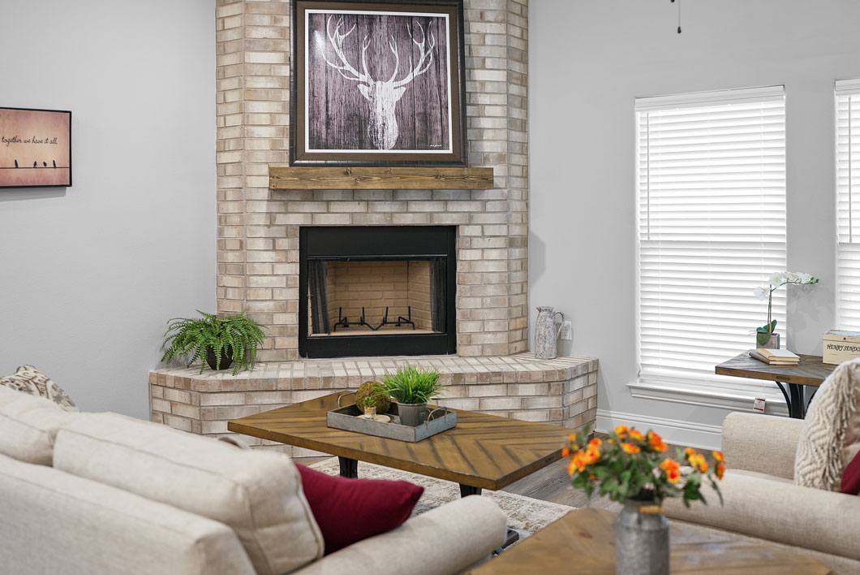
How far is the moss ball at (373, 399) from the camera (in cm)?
316.2
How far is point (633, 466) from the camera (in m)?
1.601
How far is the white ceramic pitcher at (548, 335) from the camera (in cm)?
491.0
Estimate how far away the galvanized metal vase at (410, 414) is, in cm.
298.2
